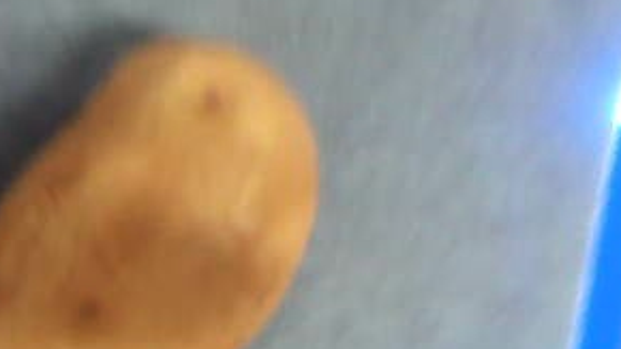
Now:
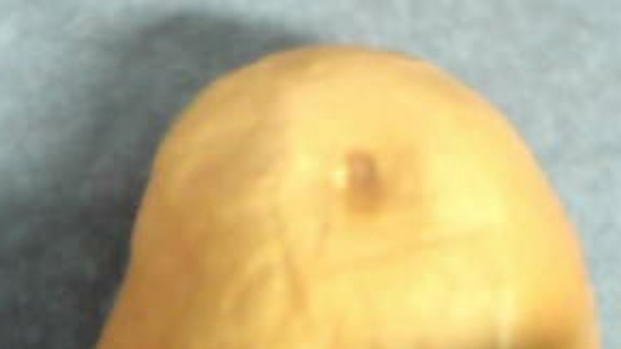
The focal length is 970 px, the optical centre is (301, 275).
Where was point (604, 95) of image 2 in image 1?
[409, 106]
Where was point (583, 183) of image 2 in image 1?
[392, 155]
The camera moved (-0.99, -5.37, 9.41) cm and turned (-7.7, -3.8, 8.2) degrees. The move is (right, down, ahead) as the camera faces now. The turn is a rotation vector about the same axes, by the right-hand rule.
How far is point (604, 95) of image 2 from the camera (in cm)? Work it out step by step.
In image 1: (409, 106)
Lens distortion: small
Without the rotation = (409, 106) rotated by (7.7, 3.8, -8.2) degrees = (443, -53)
Shift in x = 443 - 604 = -161 px
Pixels from centre = 443 - 301 = 142 px
Depth = (focal length * move right - pixels from centre * move ahead) / shift = (970 * (-0.99) - 142 * 9.41) / (-161) = (-960.3 - 1336.22) / (-161) = -2296.52 / (-161) = 14.3 cm
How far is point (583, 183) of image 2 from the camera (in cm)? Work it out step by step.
In image 1: (392, 155)
Lens distortion: small
Without the rotation = (392, 155) rotated by (7.7, 3.8, -8.2) degrees = (432, 1)
Shift in y = 1 - 183 = -182 px
Pixels from centre = 1 - 275 = -274 px
Depth = (focal length * move down - pixels from centre * move ahead) / shift = (970 * (-5.37) - (-274) * 9.41) / (-182) = (-5208.9 - (-2578.34)) / (-182) = -2630.56 / (-182) = 14.5 cm
